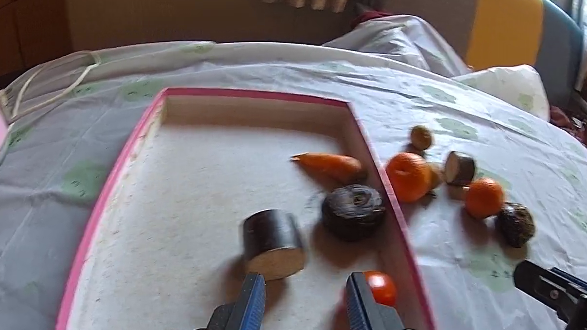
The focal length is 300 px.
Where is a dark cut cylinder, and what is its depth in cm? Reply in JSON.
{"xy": [272, 242], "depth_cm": 15.1}
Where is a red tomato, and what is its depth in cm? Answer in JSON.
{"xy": [382, 286], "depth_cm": 15.5}
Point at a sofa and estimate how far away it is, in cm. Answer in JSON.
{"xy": [481, 2], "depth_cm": 80.0}
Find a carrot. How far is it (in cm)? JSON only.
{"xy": [329, 165], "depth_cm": 23.6}
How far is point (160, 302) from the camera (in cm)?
14.8
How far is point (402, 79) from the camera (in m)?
0.422
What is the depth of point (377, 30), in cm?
68.1
